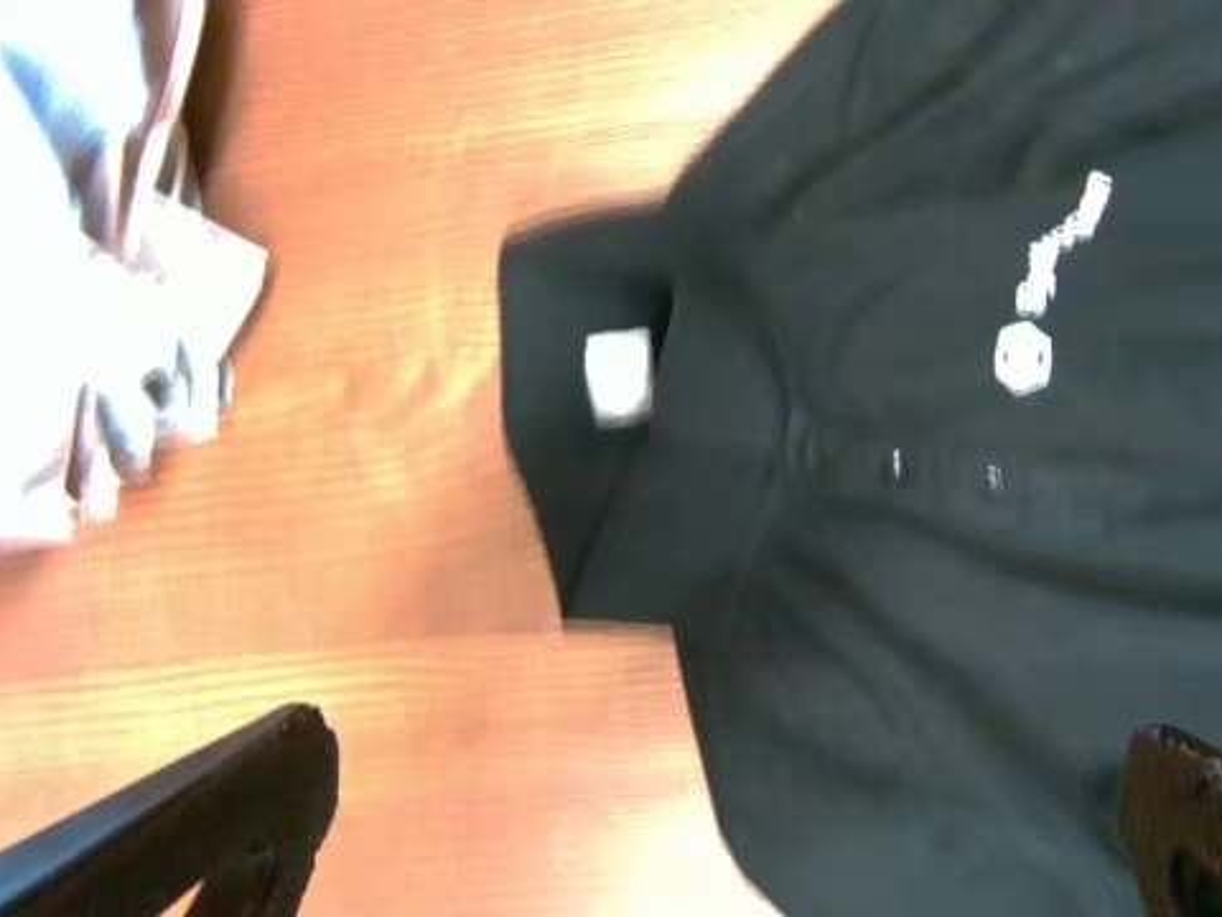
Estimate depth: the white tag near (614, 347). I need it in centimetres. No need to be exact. Roughly 35 centimetres.
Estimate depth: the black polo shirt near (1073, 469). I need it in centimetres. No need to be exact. Roughly 35 centimetres.
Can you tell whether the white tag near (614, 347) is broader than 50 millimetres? no
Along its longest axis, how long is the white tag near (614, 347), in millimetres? It comes to about 40 millimetres.
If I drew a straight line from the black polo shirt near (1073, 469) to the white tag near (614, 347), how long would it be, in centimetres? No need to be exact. Around 20 centimetres, point to point.
